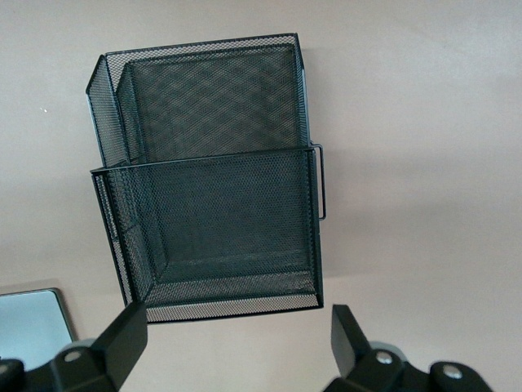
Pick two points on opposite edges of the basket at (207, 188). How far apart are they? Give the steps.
True size: about 35.0 cm
Edge pixels: (195, 44), (222, 317)
Apparent size = sqrt((222 - 195)^2 + (317 - 44)^2) = 274 px
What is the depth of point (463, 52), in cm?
45.5
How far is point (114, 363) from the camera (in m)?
0.116
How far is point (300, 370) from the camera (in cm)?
60.3
